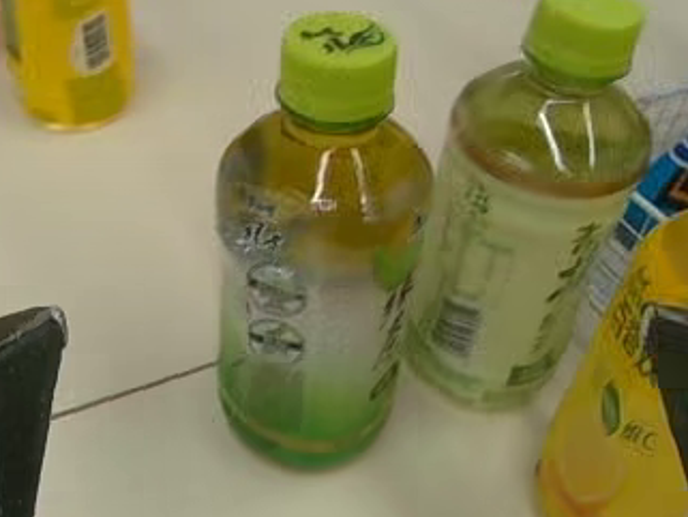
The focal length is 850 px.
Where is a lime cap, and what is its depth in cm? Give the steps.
Pixel: (588, 24)
Edges: (536, 10), (636, 43)
Apparent span = sqrt((636 - 536)^2 + (43 - 10)^2) = 105 px
Real span ≈ 2.8 cm
Depth = focal length * real span / apparent span = 850 * 2.8 / 105 = 22.7 cm
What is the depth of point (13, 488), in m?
0.083
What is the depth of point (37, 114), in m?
0.424
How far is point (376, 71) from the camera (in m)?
0.208
